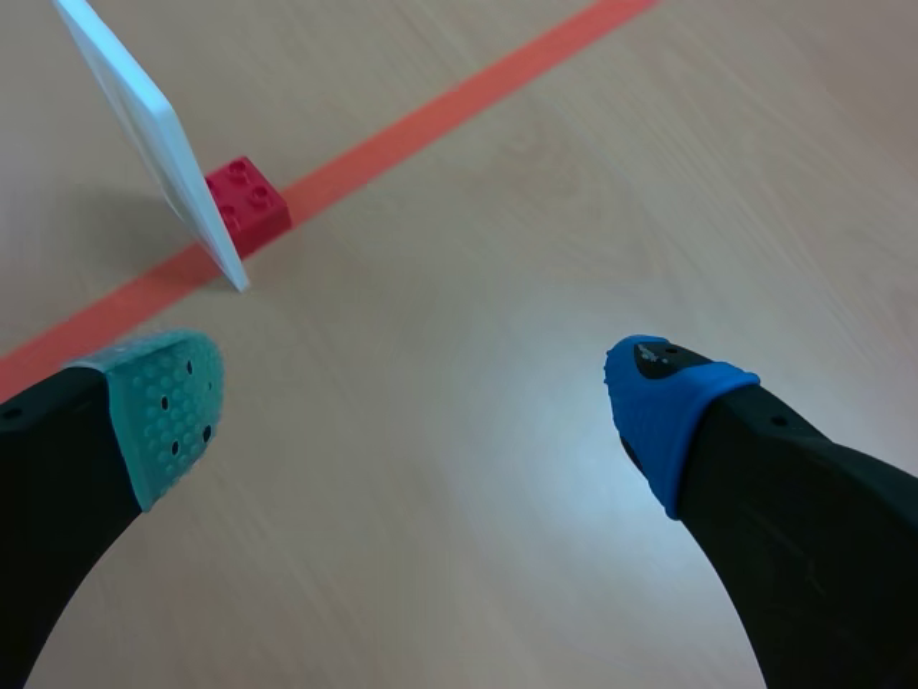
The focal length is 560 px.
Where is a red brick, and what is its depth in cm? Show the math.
Pixel: (247, 195)
Endpoints: (227, 164), (269, 241)
Size in pixels = √((269 - 227)² + (241 - 164)²) = 88 px
Real size ≈ 3.6 cm
Depth = focal length × real size / size in pixels = 560 × 3.6 / 88 = 22.9 cm
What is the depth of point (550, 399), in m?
0.243
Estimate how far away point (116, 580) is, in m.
0.210
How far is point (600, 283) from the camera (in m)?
0.260
